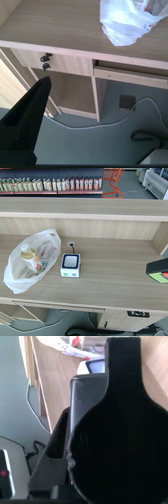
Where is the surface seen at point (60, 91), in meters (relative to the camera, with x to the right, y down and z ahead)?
(-0.156, 0.052, 1.017)

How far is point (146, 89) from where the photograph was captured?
1.150 meters

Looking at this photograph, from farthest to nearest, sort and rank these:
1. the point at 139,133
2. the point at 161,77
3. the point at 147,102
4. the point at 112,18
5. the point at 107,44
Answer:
the point at 147,102
the point at 139,133
the point at 161,77
the point at 107,44
the point at 112,18

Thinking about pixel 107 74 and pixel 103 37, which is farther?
pixel 107 74

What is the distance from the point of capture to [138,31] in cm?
41.3

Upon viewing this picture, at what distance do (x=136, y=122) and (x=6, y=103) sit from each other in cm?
88.0

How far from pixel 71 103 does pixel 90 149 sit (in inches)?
12.70

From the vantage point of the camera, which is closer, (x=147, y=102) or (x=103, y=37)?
(x=103, y=37)

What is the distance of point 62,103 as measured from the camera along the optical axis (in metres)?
1.035

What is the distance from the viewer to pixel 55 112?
43.71 inches

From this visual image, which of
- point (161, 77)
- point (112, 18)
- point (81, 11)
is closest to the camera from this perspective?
point (112, 18)

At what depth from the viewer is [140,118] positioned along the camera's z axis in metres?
1.041

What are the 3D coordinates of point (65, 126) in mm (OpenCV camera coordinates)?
(-128, 303, 1080)

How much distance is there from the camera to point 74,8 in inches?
22.26

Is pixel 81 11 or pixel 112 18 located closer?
pixel 112 18

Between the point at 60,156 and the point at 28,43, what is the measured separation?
2.531ft

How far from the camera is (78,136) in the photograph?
1.034m

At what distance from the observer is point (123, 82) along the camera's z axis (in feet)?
3.972

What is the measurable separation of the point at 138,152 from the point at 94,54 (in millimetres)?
780

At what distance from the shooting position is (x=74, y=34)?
0.489m

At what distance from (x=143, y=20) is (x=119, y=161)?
85.1 cm

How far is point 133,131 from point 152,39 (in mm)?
734

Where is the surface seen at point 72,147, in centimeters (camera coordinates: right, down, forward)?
(-7.6, 42.1, 99.9)
